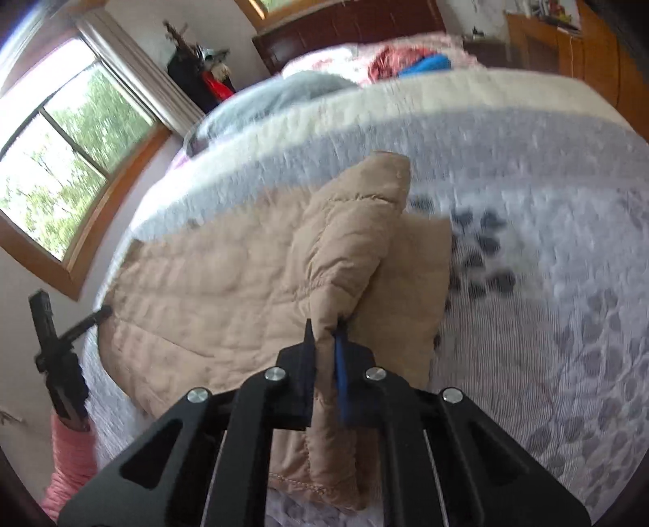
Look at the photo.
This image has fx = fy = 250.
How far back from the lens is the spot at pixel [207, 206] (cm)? It's roughly 41.8 centimeters from the lens.
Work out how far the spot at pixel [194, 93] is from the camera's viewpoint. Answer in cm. Maybe 155.0 centimeters.
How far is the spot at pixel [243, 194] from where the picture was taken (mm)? The camera is 370 millimeters from the spot at pixel [243, 194].
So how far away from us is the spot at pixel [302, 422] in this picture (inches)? That's 2.6 inches.
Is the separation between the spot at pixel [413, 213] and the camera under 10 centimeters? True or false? false
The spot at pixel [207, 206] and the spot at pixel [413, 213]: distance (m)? Somewhere around 0.367 meters.
